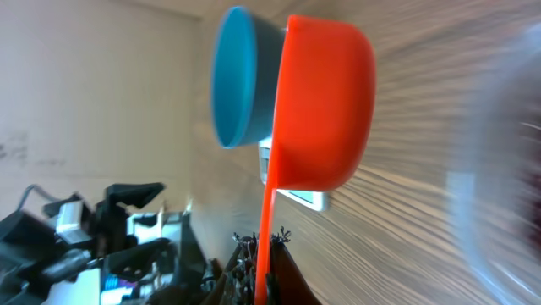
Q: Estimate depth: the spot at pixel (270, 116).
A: Approx. 29.7 cm
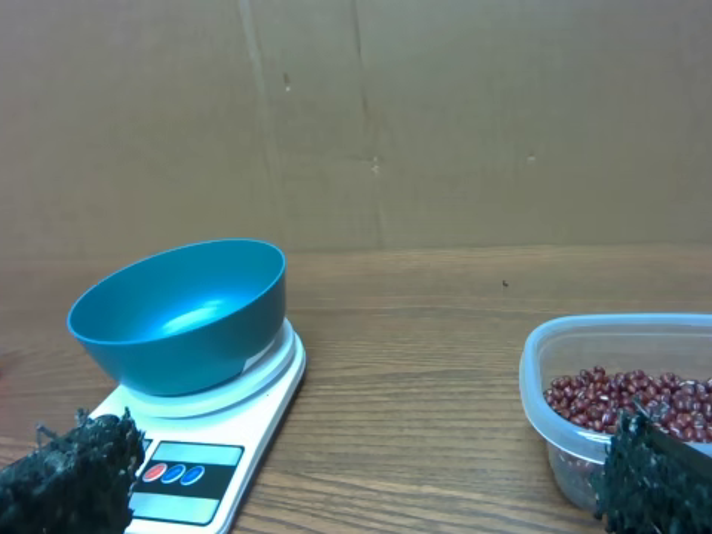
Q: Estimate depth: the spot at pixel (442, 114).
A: Approx. 56.0 cm
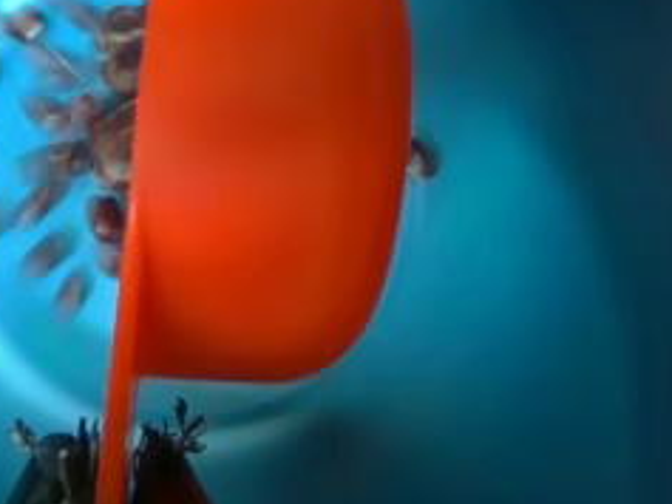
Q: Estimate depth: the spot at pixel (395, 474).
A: Approx. 16.9 cm
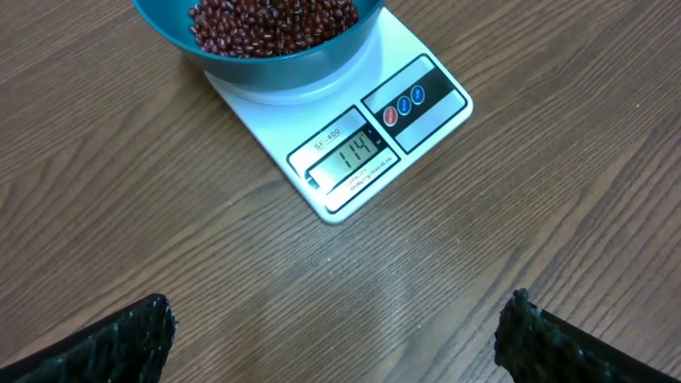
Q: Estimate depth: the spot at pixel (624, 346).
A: Approx. 24.1 cm
